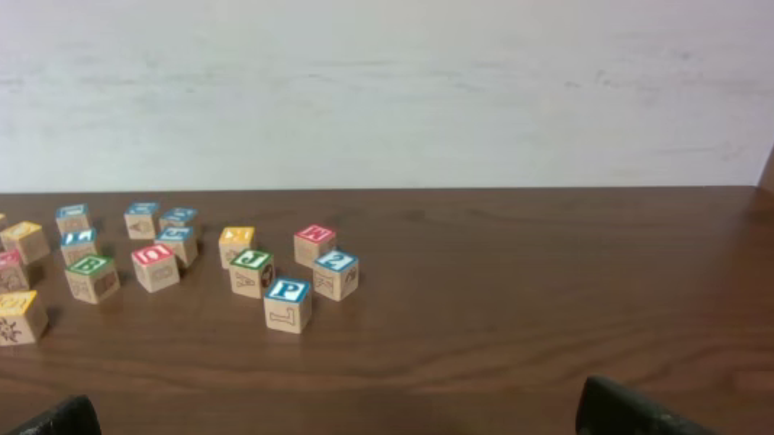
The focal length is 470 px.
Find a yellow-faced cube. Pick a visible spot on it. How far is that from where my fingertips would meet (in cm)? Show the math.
Where the fingertips would meet: at (326, 431), depth ≈ 9.5 cm
Yellow-faced cube: at (15, 316), depth ≈ 35.2 cm
Forward = object depth - fingertip depth = 35.2 - 9.5 = 25.7 cm
Right of the fingertips ≈ -23.5 cm
Down from the fingertips ≈ 0.9 cm
Distance = √(forward² + right² + down²) = √(25.7² + (-23.5)² + 0.9²) = 34.8 cm
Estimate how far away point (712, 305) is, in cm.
39.9
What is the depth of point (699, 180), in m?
0.609
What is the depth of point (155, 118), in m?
0.577
